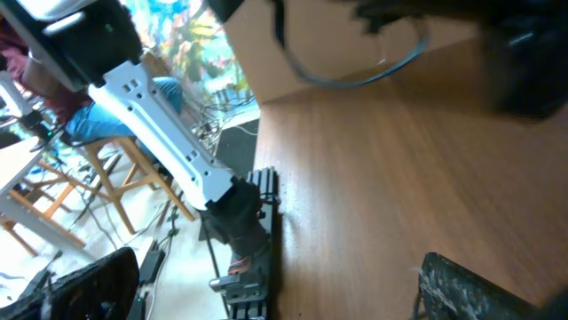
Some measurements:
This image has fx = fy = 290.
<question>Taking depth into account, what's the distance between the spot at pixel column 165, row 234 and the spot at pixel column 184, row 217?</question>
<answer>about 14.9 cm</answer>
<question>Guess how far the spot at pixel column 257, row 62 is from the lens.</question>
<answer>about 85.6 cm</answer>
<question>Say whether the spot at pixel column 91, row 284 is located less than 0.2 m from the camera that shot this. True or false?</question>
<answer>true</answer>
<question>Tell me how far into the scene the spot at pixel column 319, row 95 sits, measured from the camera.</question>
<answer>about 84.6 cm</answer>
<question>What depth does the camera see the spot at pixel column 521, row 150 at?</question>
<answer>about 48.6 cm</answer>
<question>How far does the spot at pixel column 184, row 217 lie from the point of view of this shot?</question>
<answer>about 186.0 cm</answer>
